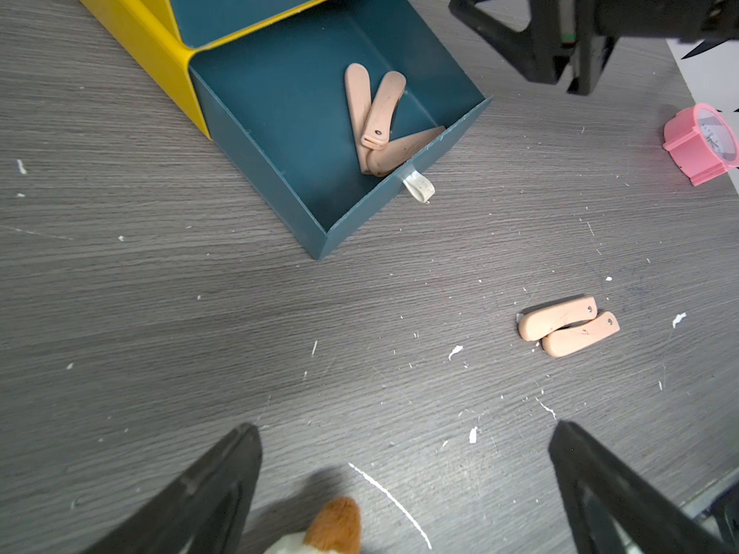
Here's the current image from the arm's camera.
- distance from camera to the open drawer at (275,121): 0.260 m
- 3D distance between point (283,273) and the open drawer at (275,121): 0.121 m
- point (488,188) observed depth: 0.306 m
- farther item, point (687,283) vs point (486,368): point (687,283)
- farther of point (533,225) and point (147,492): point (533,225)
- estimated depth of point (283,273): 0.234 m
